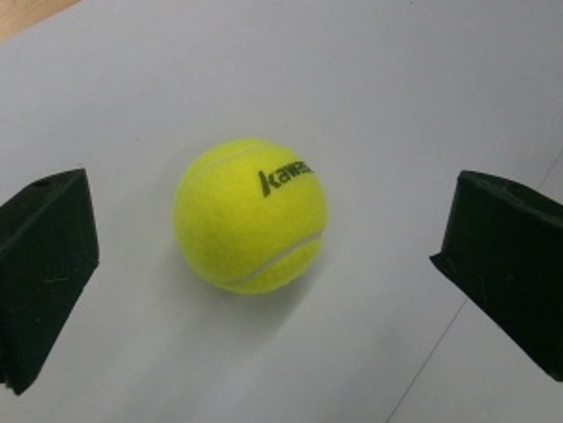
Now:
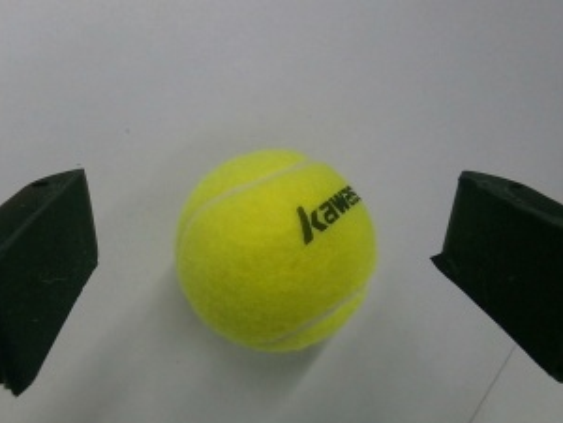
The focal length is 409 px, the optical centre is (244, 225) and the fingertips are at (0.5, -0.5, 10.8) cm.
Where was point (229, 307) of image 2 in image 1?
[211, 247]
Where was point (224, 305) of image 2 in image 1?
[207, 246]
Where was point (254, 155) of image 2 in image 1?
[230, 141]
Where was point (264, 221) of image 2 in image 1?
[234, 181]
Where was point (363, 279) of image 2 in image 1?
[314, 228]
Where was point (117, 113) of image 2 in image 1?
[127, 125]
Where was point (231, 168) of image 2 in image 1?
[213, 150]
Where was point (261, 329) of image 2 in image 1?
[235, 264]
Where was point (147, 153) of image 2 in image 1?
[152, 155]
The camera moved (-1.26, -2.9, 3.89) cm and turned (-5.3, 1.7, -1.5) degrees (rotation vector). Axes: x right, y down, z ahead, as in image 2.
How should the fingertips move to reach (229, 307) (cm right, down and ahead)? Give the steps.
In image 1: (211, 247)
Lens distortion: small
Without the rotation = (211, 247) rotated by (5.3, -1.7, 1.5) degrees = (199, 208)
Shift in y = 208 - 307 = -99 px
Pixels from centre = 208 - 225 = -17 px
Depth = (focal length × move down - pixels from centre × move ahead) / shift = (409 × (-2.9) - (-17) × 3.89) / (-99) = (-1186.1 - (-66.13)) / (-99) = -1119.97 / (-99) = 11.3 cm
Right of the camera = (x - centre x) × depth / focal length = (229 - 244) × 11.3 / 409 = -0.4 cm
Down from the camera = (y - centre y) × depth / focal length = (307 - 225) × 11.3 / 409 = 2.3 cm
Offset = (right, down, depth) - fingertips = (-0.4, 2.3, 11.3) - (0.5, -0.5, 10.8) = (-0.9, 2.8, 0.5) cm
Between the fingers? no
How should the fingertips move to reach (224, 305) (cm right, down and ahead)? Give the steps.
In image 1: (207, 246)
Lens distortion: small
Without the rotation = (207, 246) rotated by (5.3, -1.7, 1.5) degrees = (195, 207)
Shift in y = 207 - 305 = -98 px
Pixels from centre = 207 - 225 = -18 px
Depth = (focal length × move down - pixels from centre × move ahead) / shift = (409 × (-2.9) - (-18) × 3.89) / (-98) = (-1186.1 - (-70.02)) / (-98) = -1116.08 / (-98) = 11.4 cm
Right of the camera = (x - centre x) × depth / focal length = (224 - 244) × 11.4 / 409 = -0.6 cm
Down from the camera = (y - centre y) × depth / focal length = (305 - 225) × 11.4 / 409 = 2.2 cm
Offset = (right, down, depth) - fingertips = (-0.6, 2.2, 11.4) - (0.5, -0.5, 10.8) = (-1.1, 2.7, 0.6) cm
Between the fingers? no
